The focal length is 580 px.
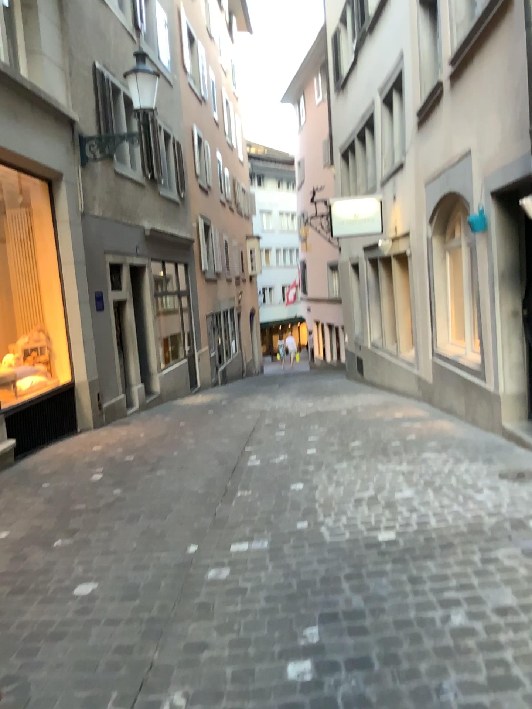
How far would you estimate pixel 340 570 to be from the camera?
2.97 metres

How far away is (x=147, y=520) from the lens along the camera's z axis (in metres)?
4.02

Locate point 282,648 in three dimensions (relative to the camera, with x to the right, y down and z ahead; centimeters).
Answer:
(7, 121, 234)

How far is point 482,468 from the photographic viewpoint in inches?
175

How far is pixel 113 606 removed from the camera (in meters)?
2.79

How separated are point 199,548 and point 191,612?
772 millimetres

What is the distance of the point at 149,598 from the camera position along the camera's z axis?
113 inches

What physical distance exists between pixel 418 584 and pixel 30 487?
353 cm

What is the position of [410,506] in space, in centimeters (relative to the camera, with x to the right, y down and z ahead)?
(94, 104, 378)

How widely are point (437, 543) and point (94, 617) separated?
5.92 feet

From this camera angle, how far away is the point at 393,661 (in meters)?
2.17

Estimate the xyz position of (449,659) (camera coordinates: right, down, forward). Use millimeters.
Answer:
(679, 1153, 2156)

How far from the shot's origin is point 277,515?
3.93 meters

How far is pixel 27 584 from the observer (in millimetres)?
3064

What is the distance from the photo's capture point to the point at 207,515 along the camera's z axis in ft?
13.4
